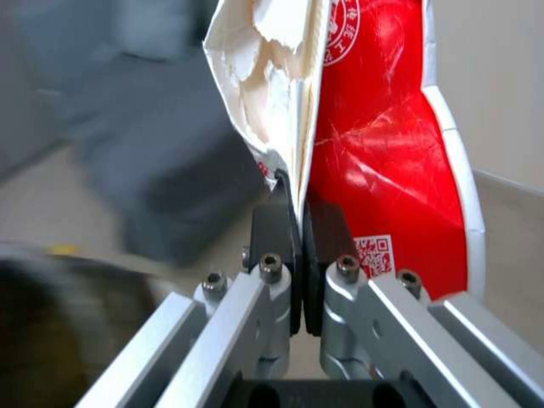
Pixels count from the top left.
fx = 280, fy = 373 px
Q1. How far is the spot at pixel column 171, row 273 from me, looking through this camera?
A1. Around 32.7 inches

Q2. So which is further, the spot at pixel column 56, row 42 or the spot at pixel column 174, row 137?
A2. The spot at pixel column 56, row 42

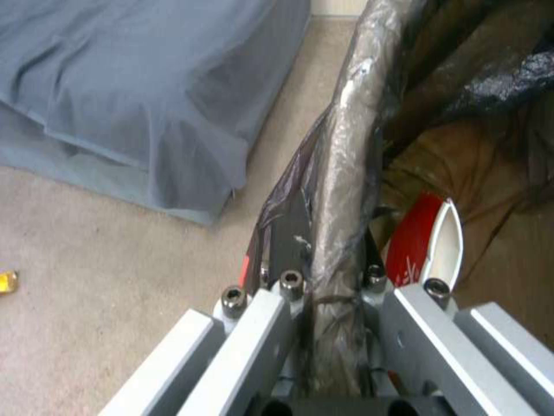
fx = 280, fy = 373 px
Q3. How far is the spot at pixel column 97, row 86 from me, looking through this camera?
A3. Around 16.6 inches

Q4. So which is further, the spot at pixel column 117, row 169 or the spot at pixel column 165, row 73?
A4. The spot at pixel column 117, row 169

